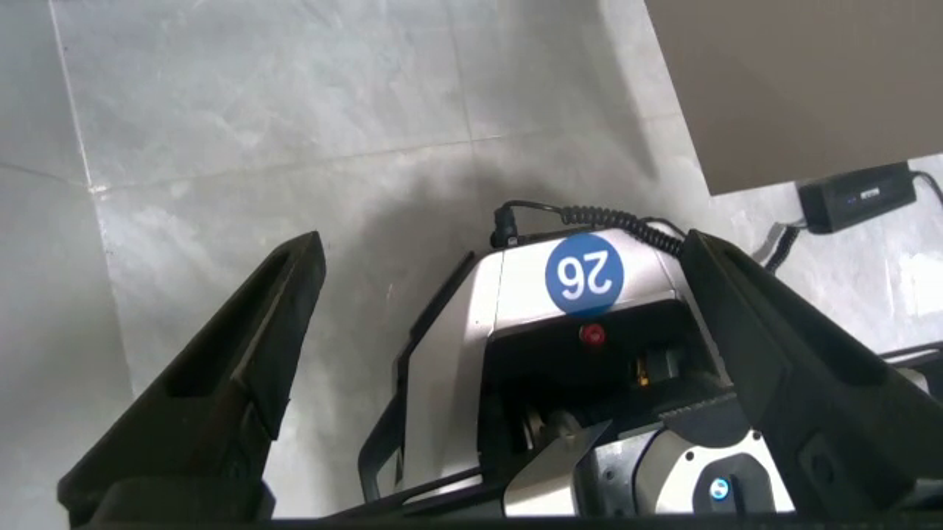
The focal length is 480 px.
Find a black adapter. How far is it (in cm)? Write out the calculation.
Location: (846, 199)
Edge pixels: (803, 210), (913, 187)
Size in pixels = √((913 - 803)² + (210 - 187)²) = 112 px
Physical size ≈ 21.8 cm
Depth = focal length × physical size / size in pixels = 480 × 21.8 / 112 = 93.4 cm
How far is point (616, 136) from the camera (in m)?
0.851
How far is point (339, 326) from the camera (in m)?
0.767
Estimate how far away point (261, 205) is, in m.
0.736
